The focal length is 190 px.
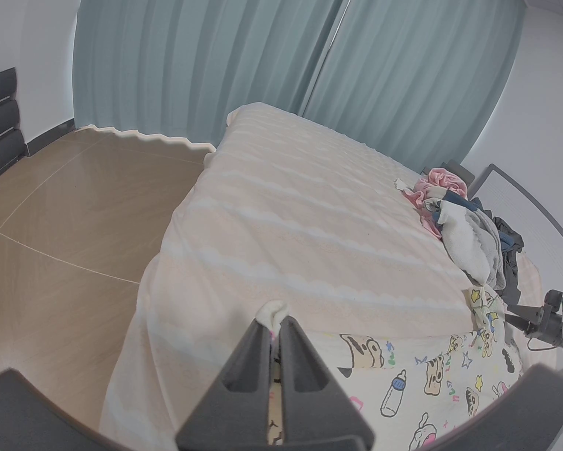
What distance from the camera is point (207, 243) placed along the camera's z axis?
17.4 centimetres

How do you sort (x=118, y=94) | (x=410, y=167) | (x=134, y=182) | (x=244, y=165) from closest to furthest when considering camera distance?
1. (x=244, y=165)
2. (x=134, y=182)
3. (x=118, y=94)
4. (x=410, y=167)

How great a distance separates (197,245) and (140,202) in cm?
75.5

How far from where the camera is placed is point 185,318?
0.118 m

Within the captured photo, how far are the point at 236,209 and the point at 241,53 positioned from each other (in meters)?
1.175

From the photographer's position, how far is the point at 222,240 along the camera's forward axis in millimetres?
181

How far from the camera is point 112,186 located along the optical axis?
0.689 meters

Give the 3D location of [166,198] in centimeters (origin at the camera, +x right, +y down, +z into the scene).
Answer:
(-51.9, -11.9, 77.2)

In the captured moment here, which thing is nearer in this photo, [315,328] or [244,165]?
[315,328]

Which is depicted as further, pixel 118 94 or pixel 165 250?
pixel 118 94

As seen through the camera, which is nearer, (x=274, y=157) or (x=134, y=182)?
(x=274, y=157)

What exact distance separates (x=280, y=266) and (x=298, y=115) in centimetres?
118.6

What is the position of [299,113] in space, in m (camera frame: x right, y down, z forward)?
(0.117, -0.708, 1.100)

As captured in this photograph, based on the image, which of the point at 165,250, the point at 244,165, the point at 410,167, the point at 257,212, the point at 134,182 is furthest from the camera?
the point at 410,167

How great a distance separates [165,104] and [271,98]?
0.711 m

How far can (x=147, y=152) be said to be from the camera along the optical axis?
3.186ft

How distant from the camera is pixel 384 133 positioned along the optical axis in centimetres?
123.4

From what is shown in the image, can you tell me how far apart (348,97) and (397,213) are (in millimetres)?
1052

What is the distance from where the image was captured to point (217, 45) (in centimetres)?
79.9

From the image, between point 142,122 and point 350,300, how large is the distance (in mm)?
1584

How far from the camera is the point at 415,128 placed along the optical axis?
1205 mm

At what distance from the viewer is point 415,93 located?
3.316 feet

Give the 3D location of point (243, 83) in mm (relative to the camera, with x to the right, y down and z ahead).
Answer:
(-226, -866, 975)
